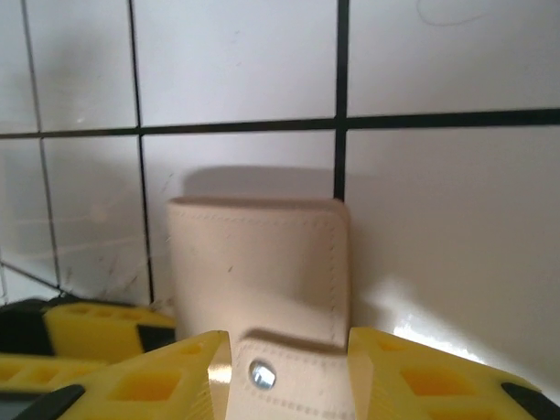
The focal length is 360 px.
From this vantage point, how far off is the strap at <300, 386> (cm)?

approximately 10.7 cm

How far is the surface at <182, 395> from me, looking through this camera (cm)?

approximately 6.1 cm

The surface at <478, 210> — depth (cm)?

approximately 9.1 cm

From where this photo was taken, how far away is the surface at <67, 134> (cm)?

approximately 20.1 cm

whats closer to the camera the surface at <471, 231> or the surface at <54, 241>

the surface at <471, 231>

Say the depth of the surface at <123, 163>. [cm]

approximately 17.4 cm

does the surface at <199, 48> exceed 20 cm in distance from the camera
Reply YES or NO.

NO

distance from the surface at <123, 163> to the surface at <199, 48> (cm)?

approximately 7.1 cm

